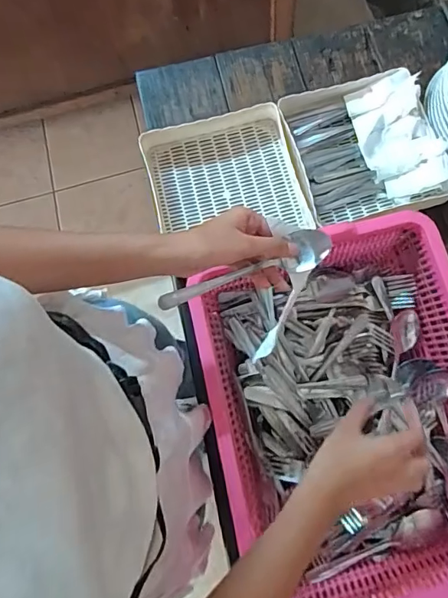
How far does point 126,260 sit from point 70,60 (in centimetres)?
95.6

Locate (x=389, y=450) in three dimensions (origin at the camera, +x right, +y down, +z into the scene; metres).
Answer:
(0.161, 0.135, 0.488)

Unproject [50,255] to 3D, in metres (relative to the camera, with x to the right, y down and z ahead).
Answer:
(-0.146, -0.043, 0.412)

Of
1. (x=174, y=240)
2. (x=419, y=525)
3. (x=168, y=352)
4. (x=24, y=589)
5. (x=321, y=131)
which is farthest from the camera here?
(x=321, y=131)

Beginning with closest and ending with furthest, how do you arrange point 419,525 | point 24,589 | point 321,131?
1. point 24,589
2. point 419,525
3. point 321,131

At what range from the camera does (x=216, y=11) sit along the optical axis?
3.675ft

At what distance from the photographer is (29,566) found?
22.5 centimetres

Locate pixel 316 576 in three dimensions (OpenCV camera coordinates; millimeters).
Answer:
(106, 289, 600)

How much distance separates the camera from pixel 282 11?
1.132 meters

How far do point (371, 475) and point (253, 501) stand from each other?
15.7cm

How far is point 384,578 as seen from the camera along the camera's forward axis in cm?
58.0

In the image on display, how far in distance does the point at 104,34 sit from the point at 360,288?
2.933 ft

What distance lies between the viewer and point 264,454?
1.987 ft

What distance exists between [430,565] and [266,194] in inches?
19.30

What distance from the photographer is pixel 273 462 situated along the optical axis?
0.603 metres

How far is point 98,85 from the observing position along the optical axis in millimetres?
1256

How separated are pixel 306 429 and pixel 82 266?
33.1 cm

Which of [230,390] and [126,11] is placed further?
[126,11]

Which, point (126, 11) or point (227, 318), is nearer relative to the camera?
point (227, 318)

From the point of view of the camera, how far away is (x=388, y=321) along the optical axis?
621 millimetres

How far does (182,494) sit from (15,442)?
0.284m

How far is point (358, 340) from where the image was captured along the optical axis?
24.06 inches

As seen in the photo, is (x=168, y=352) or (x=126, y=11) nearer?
(x=168, y=352)
